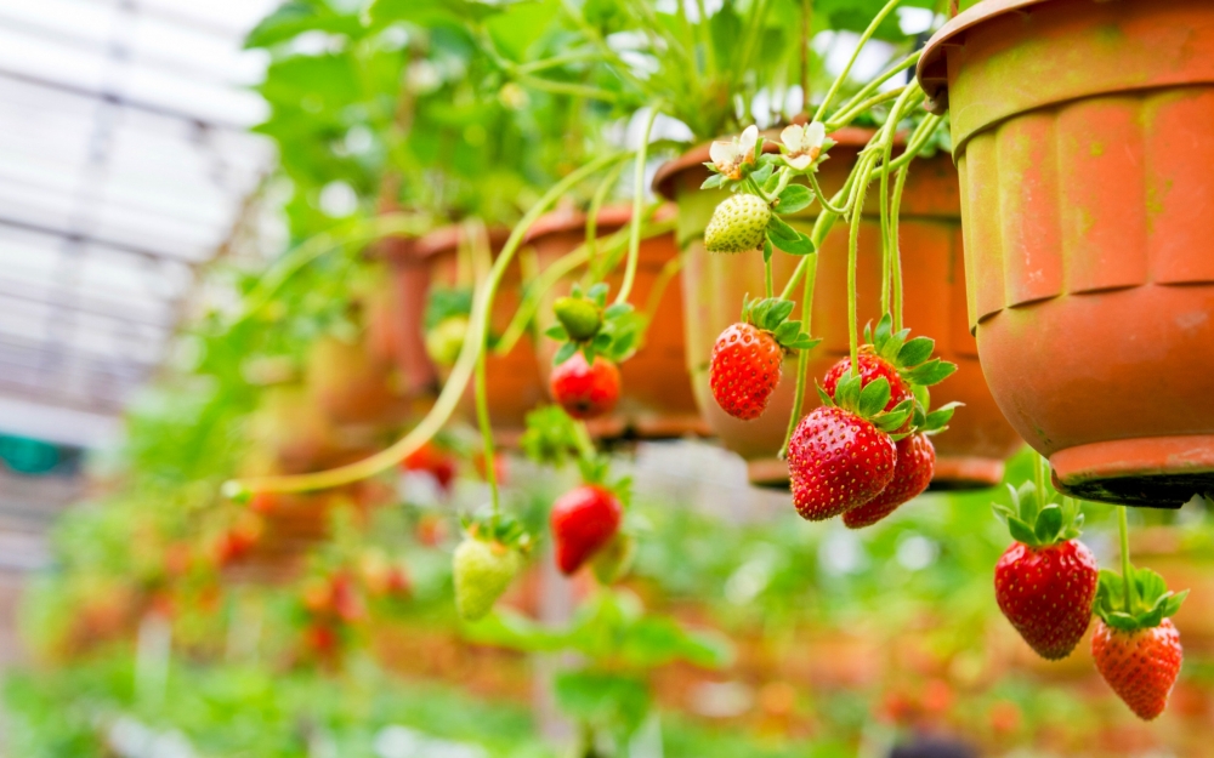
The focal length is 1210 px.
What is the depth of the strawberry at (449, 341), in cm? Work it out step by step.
Edges: (447, 317), (447, 368)
Actual size ≈ 4.9 cm
Size in pixels = 368 - 317 = 51 px
Distance = focal length × actual size / size in pixels = 1210 × 4.9 / 51 = 116.3 cm
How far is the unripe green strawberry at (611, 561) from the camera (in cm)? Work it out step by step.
Edges: (634, 540), (595, 579)
Actual size ≈ 3.7 cm
Size in pixels = √((634 - 595)² + (579 - 540)²) = 55 px
Distance = focal length × actual size / size in pixels = 1210 × 3.7 / 55 = 81.4 cm
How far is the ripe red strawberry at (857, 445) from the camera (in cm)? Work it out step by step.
Edges: (851, 369), (851, 510)
Actual size ≈ 5.2 cm
Size in pixels = 510 - 369 = 141 px
Distance = focal length × actual size / size in pixels = 1210 × 5.2 / 141 = 44.6 cm
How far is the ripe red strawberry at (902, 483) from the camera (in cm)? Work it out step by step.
Edges: (922, 433), (852, 529)
Actual size ≈ 4.8 cm
Size in pixels = √((922 - 852)² + (529 - 433)²) = 119 px
Distance = focal length × actual size / size in pixels = 1210 × 4.8 / 119 = 48.8 cm
